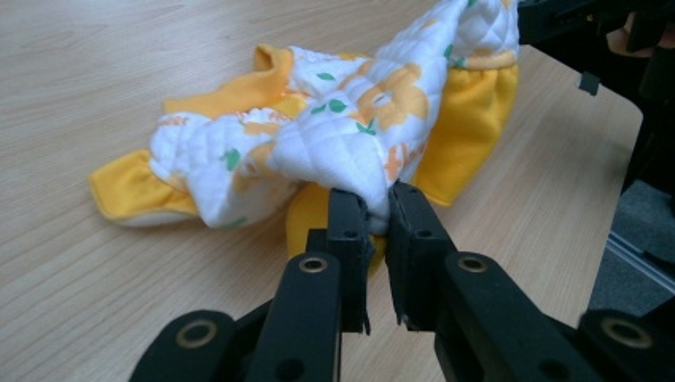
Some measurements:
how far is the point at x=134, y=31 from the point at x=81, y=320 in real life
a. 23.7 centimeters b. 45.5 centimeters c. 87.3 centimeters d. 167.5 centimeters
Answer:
a. 23.7 centimeters
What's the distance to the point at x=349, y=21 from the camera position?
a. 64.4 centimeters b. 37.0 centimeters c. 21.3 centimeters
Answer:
b. 37.0 centimeters
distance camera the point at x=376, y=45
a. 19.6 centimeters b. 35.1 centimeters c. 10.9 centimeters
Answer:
b. 35.1 centimeters
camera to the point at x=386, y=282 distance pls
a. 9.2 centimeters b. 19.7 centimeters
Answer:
b. 19.7 centimeters
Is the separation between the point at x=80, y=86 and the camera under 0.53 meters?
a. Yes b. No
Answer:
a. Yes
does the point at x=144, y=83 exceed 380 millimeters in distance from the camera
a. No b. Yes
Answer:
a. No
